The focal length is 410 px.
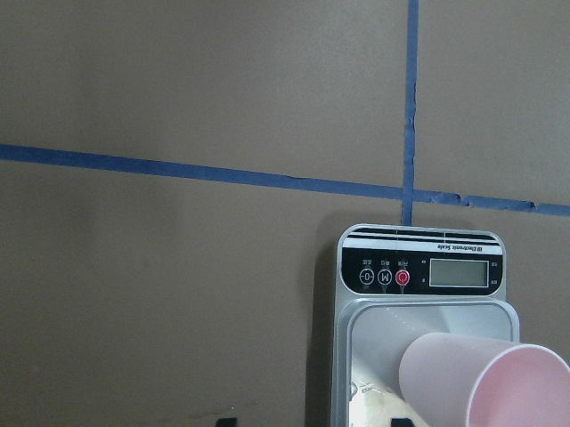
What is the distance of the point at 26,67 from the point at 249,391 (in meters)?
0.269

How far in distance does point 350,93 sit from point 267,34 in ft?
0.258

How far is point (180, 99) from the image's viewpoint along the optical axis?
0.972ft

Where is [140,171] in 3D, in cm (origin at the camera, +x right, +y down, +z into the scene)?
(-10.0, -3.1, 28.7)

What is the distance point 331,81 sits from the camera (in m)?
0.327

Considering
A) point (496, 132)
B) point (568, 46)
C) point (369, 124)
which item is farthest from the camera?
point (568, 46)

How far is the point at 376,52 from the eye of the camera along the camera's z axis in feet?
1.110

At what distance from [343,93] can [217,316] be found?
0.196 metres

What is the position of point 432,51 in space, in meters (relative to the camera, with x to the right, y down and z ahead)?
(0.125, -0.140, 0.352)

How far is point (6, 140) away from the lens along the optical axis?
26.6 centimetres

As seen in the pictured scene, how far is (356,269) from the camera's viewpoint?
1.001ft

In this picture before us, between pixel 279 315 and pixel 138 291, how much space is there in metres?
0.101

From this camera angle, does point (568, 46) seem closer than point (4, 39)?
No

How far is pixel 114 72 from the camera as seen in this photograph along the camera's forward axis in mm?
285

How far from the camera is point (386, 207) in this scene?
13.19 inches

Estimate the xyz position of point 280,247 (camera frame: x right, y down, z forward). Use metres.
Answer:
(-0.004, 0.024, 0.310)

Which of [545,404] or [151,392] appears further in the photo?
[151,392]

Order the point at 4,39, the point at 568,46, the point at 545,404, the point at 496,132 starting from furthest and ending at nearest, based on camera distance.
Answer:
the point at 568,46, the point at 496,132, the point at 4,39, the point at 545,404

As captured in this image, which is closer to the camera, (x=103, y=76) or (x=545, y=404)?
(x=545, y=404)

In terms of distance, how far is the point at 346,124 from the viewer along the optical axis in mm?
329

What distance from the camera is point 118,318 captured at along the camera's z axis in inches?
10.97

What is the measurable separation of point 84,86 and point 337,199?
7.77 inches

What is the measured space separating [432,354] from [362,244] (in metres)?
0.088
